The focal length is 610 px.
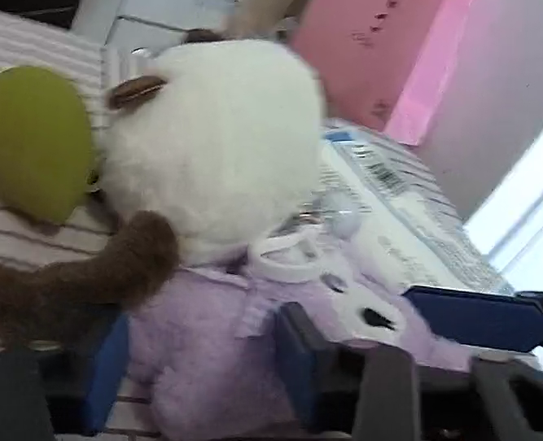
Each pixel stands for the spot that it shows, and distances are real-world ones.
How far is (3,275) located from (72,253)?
0.034 m

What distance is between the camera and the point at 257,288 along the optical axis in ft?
0.572

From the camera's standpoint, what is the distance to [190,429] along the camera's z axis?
156 mm

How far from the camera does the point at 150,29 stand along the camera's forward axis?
114.1 cm

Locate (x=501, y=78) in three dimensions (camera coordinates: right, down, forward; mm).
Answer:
(318, -187, 774)

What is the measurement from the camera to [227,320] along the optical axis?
0.164 meters

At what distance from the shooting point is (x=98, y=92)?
265 millimetres

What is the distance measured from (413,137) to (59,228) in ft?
2.444

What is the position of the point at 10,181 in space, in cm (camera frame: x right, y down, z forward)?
(-8.2, -1.2, 18.1)

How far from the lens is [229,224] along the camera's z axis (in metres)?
0.181

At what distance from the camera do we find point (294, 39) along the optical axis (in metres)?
1.051

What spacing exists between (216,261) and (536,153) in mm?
669

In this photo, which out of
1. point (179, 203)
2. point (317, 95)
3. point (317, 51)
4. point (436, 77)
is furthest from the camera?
point (317, 51)

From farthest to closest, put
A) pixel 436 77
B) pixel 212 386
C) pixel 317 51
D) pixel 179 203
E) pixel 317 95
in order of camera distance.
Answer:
pixel 317 51
pixel 436 77
pixel 317 95
pixel 179 203
pixel 212 386

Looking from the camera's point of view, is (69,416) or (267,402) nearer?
(69,416)

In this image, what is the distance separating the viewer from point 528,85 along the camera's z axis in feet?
2.412

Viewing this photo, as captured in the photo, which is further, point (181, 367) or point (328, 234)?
point (328, 234)

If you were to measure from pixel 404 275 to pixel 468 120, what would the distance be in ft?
2.085

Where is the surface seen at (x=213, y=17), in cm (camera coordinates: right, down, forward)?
(-11.2, -40.8, 117.4)

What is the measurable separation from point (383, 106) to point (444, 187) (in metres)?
0.145

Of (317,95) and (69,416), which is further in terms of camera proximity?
(317,95)

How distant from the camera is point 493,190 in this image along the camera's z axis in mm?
774

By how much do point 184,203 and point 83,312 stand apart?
4.6cm
